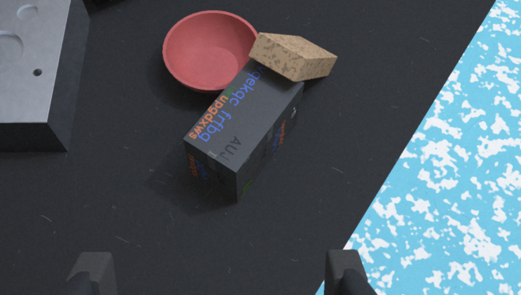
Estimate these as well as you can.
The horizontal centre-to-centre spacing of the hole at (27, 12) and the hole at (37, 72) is 3 inches.
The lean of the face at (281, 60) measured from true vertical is 47 deg.
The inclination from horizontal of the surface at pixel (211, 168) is 90 deg.
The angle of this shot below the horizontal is 64 deg.
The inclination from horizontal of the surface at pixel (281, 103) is 0 deg.
